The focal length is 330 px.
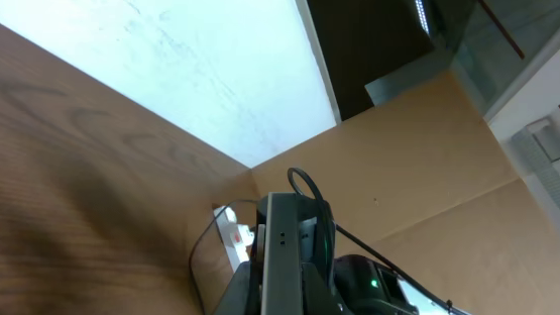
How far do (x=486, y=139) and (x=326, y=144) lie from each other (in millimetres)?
490

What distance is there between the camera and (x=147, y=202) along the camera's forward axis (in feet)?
1.76

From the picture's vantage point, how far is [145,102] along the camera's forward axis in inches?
26.06

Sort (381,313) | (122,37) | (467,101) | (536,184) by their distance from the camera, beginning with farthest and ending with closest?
(536,184)
(467,101)
(122,37)
(381,313)

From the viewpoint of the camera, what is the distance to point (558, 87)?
5.449ft

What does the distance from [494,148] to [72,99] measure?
1.06 m

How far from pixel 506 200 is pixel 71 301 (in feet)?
3.41

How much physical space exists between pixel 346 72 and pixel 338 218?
46.5 cm

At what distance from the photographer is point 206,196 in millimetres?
759

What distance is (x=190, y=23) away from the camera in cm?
53.6

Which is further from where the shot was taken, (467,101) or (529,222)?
(467,101)

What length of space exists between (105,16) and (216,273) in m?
0.47

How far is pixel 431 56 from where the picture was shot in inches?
44.28

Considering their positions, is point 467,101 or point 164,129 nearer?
point 164,129

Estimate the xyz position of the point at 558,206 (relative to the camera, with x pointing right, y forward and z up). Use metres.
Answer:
(2.432, 2.775, -0.428)

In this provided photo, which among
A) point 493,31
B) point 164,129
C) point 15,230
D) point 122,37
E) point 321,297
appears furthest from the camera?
point 493,31

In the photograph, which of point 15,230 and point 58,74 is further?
point 58,74

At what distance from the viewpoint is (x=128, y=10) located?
1.544ft

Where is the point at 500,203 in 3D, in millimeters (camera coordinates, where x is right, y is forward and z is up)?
(634, 919, -132)

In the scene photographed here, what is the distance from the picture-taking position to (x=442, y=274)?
0.92 metres

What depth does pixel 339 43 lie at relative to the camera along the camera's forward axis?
3.107ft

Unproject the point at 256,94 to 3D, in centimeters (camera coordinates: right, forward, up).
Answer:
(-5.6, 79.8, 15.2)

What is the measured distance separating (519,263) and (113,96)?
106.7cm
